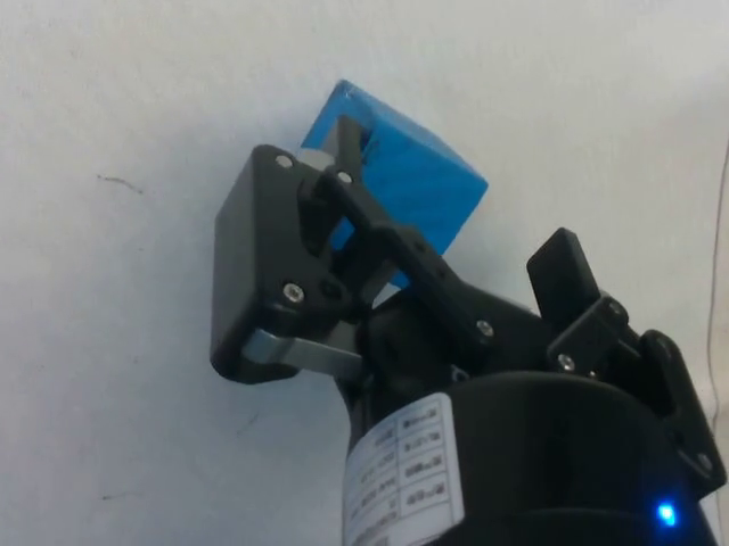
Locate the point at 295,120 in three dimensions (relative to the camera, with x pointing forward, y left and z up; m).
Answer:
(0.258, 0.027, 0.062)

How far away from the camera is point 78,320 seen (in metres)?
0.274

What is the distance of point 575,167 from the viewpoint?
306 mm

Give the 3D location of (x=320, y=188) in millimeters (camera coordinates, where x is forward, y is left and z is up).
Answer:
(178, 12, 25)

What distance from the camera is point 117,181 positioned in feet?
0.824

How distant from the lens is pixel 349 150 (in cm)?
19.6

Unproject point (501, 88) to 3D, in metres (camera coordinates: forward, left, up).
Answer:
(0.276, -0.054, 0.078)

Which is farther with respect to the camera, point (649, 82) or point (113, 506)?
point (113, 506)

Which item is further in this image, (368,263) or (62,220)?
(62,220)

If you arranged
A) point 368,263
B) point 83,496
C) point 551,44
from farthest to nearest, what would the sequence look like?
point 83,496 > point 551,44 > point 368,263

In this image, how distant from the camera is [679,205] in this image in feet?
1.097

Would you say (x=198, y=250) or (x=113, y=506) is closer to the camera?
(x=198, y=250)

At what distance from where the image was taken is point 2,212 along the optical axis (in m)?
0.245

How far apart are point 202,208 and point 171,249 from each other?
21 mm

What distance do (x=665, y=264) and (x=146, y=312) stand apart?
25.0 centimetres

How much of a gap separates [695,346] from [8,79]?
35.4cm

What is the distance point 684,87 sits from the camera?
30.1cm

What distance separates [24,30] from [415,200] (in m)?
0.134

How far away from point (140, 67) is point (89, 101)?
21 millimetres

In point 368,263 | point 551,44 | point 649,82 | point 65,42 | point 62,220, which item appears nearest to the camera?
point 368,263

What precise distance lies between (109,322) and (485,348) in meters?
0.186

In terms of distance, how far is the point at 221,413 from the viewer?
0.318m

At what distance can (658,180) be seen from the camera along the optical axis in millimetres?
323
